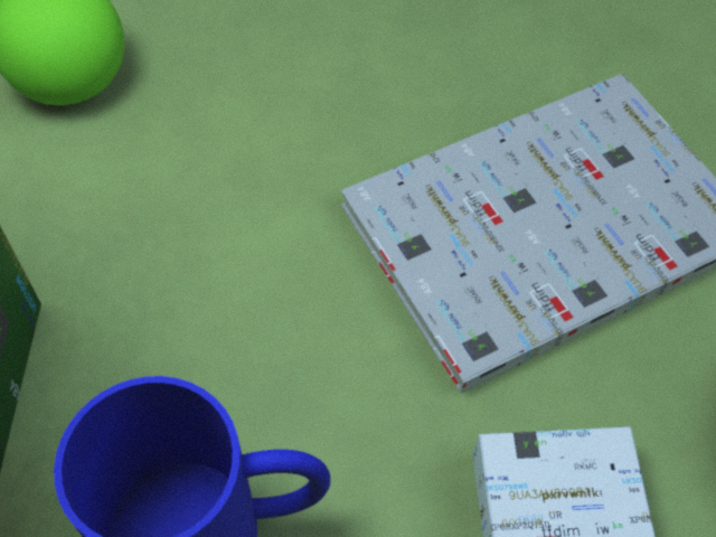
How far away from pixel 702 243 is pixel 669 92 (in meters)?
0.128

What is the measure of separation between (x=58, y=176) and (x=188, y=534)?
0.951 feet

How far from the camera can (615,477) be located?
46.5 cm

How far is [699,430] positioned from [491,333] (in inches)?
4.68

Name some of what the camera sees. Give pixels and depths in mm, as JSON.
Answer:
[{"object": "book", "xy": [546, 227], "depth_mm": 557}, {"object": "mug", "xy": [170, 467], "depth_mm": 490}]

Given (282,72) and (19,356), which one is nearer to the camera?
(19,356)

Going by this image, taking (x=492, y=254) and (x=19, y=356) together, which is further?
(x=492, y=254)

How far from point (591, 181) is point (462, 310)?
0.393ft

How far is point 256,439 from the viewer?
50.3cm

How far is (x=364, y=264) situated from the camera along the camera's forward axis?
1.836 ft

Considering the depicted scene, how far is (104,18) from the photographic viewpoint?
1.902ft

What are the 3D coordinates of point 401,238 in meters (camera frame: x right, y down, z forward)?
(0.024, -0.017, 0.552)

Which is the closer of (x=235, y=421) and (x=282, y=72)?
(x=235, y=421)

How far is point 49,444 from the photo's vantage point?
49.9cm

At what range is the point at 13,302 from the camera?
0.499 meters

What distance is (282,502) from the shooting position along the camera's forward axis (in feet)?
1.493

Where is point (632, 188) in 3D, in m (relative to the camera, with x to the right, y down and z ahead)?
(0.162, -0.047, 0.573)

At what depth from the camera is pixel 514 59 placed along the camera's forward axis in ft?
2.120
